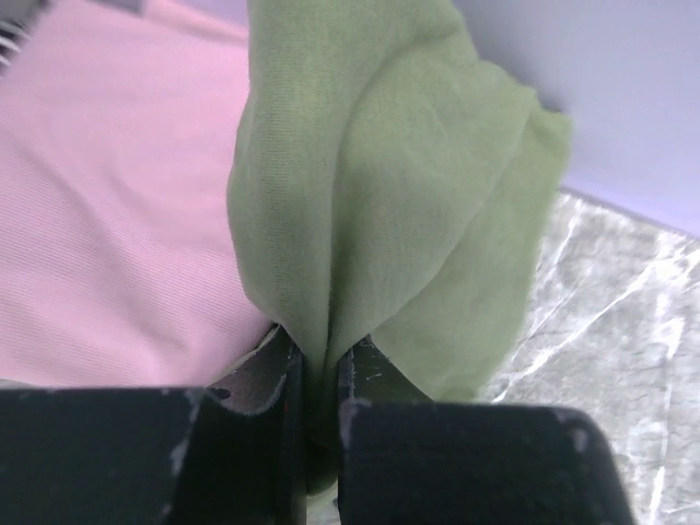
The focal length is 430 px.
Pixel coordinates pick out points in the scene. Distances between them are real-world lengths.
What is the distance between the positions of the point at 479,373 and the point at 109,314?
0.20 metres

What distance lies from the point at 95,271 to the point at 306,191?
15.3 centimetres

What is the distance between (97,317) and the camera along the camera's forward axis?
211 mm

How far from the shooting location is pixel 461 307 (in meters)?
0.22

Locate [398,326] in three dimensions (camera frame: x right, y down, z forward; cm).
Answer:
(2.4, 2.9, 20.2)

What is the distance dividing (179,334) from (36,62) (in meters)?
0.15

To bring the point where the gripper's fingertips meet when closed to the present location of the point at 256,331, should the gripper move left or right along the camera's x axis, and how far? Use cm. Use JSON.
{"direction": "left", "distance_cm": 4.3}

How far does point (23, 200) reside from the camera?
206 millimetres

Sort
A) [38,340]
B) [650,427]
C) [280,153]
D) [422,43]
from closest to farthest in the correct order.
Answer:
[280,153] < [422,43] < [38,340] < [650,427]

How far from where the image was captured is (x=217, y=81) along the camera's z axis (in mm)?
213

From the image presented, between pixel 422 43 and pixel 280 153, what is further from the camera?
pixel 422 43

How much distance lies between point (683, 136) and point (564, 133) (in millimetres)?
52

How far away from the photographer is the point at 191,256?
21.8 cm

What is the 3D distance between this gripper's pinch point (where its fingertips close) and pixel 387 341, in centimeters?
6.0

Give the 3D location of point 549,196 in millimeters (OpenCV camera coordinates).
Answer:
(109, -37, 231)

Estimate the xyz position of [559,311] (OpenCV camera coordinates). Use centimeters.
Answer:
(14.7, 3.2, 29.6)

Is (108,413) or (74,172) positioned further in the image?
(74,172)

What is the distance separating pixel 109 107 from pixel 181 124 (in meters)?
0.04

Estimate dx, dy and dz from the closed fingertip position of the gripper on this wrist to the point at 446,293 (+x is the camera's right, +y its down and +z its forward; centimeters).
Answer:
(5.4, -0.4, 6.2)

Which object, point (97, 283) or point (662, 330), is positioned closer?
point (97, 283)

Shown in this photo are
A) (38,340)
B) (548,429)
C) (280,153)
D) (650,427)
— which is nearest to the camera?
(548,429)

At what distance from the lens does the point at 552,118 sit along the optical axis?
0.721ft

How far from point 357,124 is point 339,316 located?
76mm

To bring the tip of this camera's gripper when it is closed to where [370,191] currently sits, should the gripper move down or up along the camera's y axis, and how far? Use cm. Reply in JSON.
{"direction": "up", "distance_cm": 4.5}

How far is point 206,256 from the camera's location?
21.9cm

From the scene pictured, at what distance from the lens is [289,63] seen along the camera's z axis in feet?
0.38

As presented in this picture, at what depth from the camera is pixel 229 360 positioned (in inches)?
8.80
